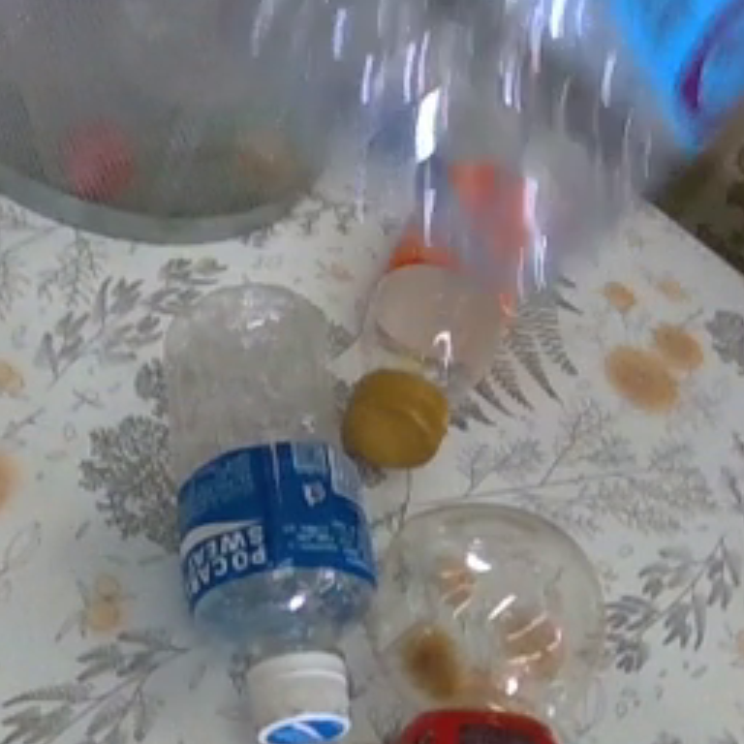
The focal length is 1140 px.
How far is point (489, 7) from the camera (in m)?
0.132
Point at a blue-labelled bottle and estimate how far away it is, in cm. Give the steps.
Position in the image: (271, 501)
Edges: (181, 533), (362, 502)
Size in pixels = √((362 − 181)² + (533 − 502)²) = 184 px
Actual size ≈ 6.0 cm
Depth = focal length × actual size ÷ size in pixels = 1140 × 6.0 ÷ 184 = 37.2 cm
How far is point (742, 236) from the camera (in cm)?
71.5
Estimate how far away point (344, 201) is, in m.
0.574
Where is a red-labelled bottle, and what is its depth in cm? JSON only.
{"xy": [489, 603], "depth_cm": 37.5}
